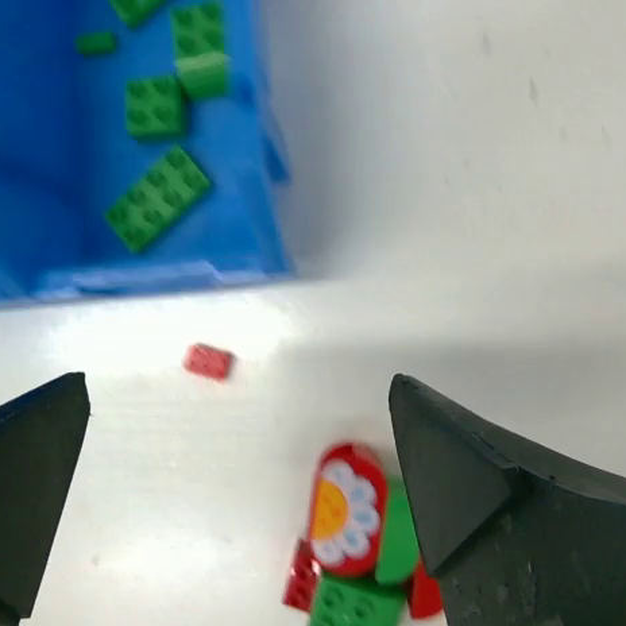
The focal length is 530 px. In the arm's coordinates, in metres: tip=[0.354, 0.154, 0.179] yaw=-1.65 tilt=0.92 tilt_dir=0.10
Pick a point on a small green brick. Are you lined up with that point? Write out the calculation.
Small green brick: pixel (355, 613)
Spot straight below the gripper: (312, 360)
Gap right in the image ~ 0.027 m
Gap up in the image ~ -0.125 m
Image right, in the arm's axes = (cos(yaw), sin(yaw)) = (cos(-1.65), sin(-1.65)) = (-0.079, -0.997)
Image up, in the arm's axes = (-sin(yaw), cos(yaw)) = (0.997, -0.079)
Move = gap right * image right + gap up * image up = 0.027 * (-0.079, -0.997) + (-0.125) * (0.997, -0.079) = (-0.127, -0.017) m
New position = tip + move = (0.354, 0.154) + (-0.127, -0.017) = (0.227, 0.137) m
Length of the move = sqrt((-0.127)**2 + (-0.017)**2) = 0.128 m
Lined up (within 0.02 m)? 0.128 >= 0.02, so no
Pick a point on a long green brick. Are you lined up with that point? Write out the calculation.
Long green brick: pixel (400, 547)
Spot straight below the gripper: (312, 360)
Gap right in the image ~ 0.048 m
Gap up in the image ~ -0.092 m
Image right, in the arm's axes = (cos(yaw), sin(yaw)) = (cos(-1.65), sin(-1.65)) = (-0.079, -0.997)
Image up, in the arm's axes = (-sin(yaw), cos(yaw)) = (0.997, -0.079)
Move = gap right * image right + gap up * image up = 0.048 * (-0.079, -0.997) + (-0.092) * (0.997, -0.079) = (-0.096, -0.041) m
New position = tip + move = (0.354, 0.154) + (-0.096, -0.041) = (0.258, 0.113) m
Length of the move = sqrt((-0.096)**2 + (-0.041)**2) = 0.104 m
Lined up (within 0.02 m)? 0.104 >= 0.02, so no
